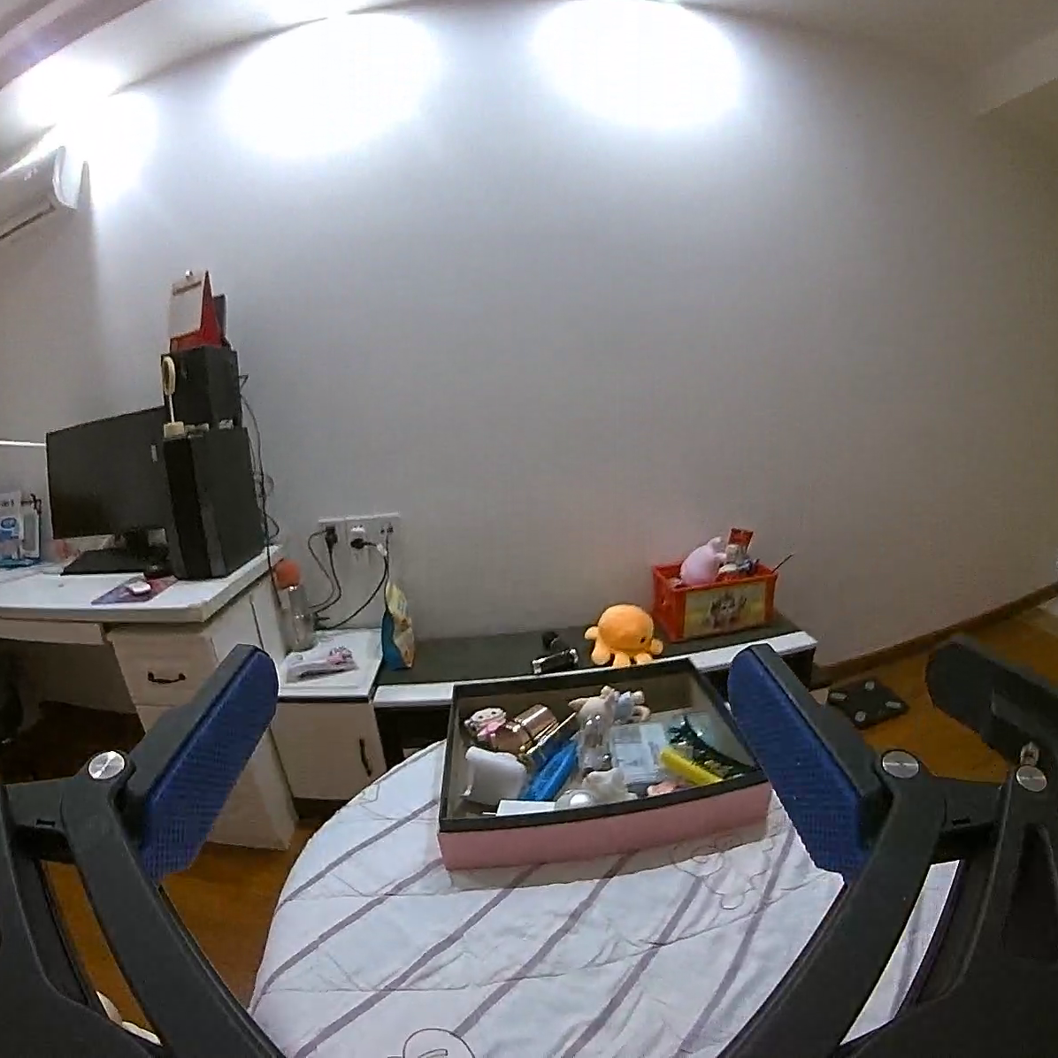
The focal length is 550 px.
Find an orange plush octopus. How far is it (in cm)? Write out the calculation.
Pixel: (624, 634)
Edges: (589, 645), (655, 627)
Size in pixels = sqrt((655 - 589)**2 + (645 - 627)**2) = 68 px
Real size ~ 17.5 cm
Distance from the camera = focal length * real size / size in pixels = 550 * 17.5 / 68 = 141.5 cm
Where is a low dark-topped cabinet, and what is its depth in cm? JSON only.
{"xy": [486, 661], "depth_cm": 140.0}
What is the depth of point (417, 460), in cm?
151.8
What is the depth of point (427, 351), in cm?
147.7
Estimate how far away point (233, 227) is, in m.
1.404
